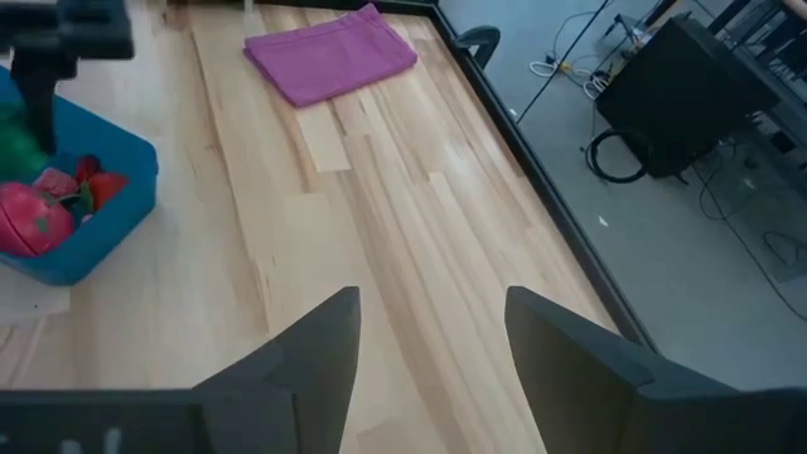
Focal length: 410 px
Input: what's the in-plane offset to the green toy from the tool tip's line
Round it. Spell it out.
Output: Left: twenty-six centimetres / up: one centimetre.
Input: Along the approach axis only, how far from the fingertips to the green toy? Round it. Spell it out.
Output: Seventeen centimetres.
Input: In a straight line, how far is the red strawberry at (88, 168) from the fingertips? Round it. Spell it out.
Output: Thirty-eight centimetres.
